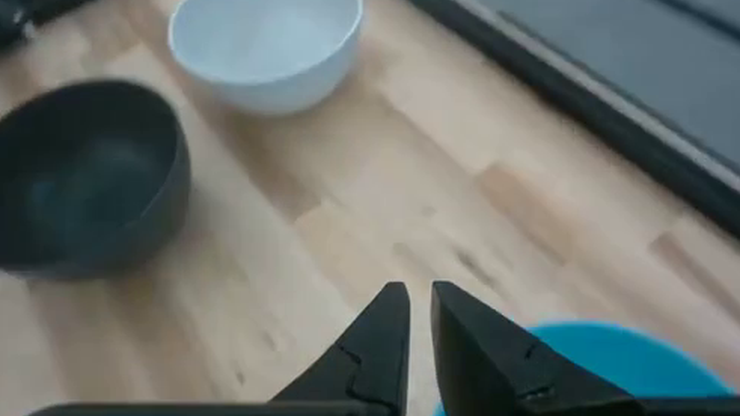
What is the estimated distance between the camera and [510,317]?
310 millimetres

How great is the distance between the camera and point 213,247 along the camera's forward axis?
0.354 metres

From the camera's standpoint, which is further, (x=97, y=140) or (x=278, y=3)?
(x=278, y=3)

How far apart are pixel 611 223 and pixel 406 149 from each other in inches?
6.22

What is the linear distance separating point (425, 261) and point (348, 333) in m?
0.262

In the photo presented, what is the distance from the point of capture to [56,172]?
36.1 cm

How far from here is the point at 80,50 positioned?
1.595ft

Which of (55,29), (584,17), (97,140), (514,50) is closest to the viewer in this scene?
(97,140)

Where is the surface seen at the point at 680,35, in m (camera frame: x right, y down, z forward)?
(1.060, -0.589, 1.662)

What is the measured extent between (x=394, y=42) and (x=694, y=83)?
150.5cm

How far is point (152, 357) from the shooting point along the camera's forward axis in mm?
315

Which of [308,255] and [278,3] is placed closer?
[308,255]

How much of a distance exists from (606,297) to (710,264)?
2.94 inches

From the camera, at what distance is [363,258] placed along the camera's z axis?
34.0cm

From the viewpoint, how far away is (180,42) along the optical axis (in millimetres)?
376

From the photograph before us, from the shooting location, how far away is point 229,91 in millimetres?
347

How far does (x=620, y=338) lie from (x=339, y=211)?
0.202m

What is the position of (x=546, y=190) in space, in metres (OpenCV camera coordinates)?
(0.129, -0.013, 0.356)

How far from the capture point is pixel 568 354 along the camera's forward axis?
0.237m

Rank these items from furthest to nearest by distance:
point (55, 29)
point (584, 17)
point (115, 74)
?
point (584, 17), point (55, 29), point (115, 74)

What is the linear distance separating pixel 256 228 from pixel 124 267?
0.092m

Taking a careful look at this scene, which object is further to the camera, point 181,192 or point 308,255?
point 308,255

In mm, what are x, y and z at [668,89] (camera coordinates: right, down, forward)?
(946, -375, 1542)
